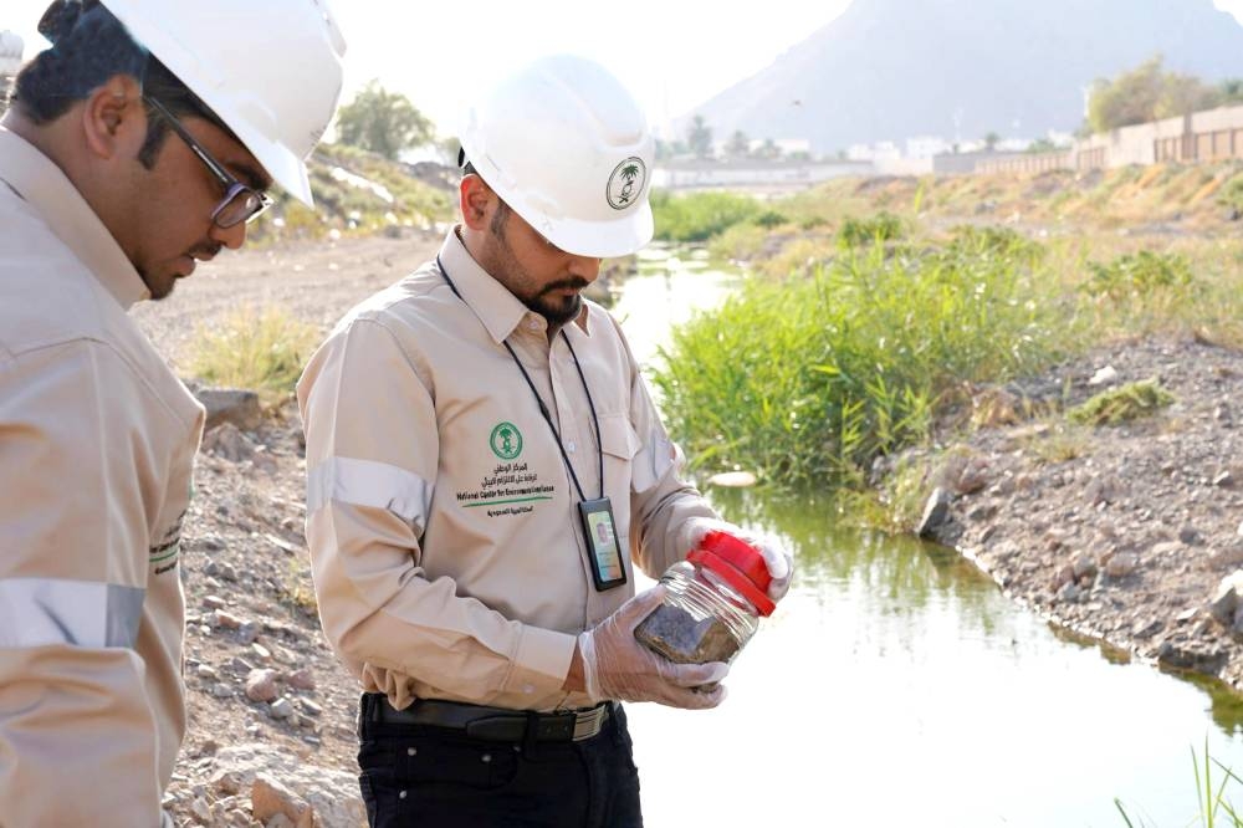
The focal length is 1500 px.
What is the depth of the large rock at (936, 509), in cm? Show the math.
Endpoints: (945, 487), (925, 538)
Actual span ≈ 31.4 cm
Span in the image = √((945 - 925)² + (538 - 487)²) = 55 px
Depth = focal length · actual span / span in the image = 1500 · 31.4 / 55 = 856.4 cm
